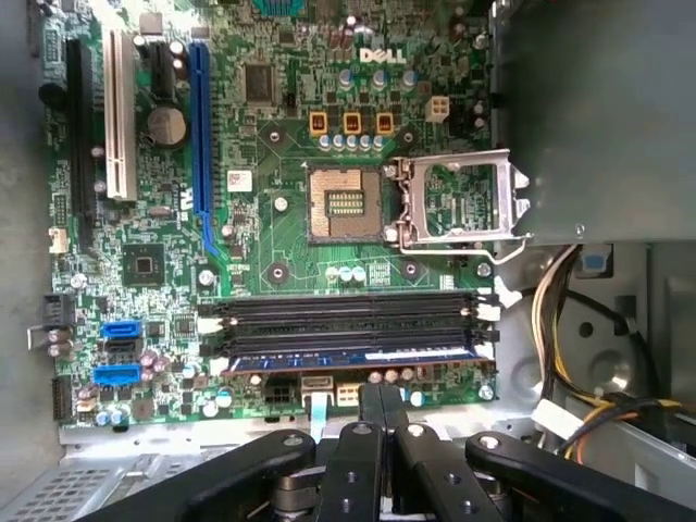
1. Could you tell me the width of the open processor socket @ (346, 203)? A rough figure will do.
about 40 mm
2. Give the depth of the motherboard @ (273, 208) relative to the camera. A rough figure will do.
about 237 mm
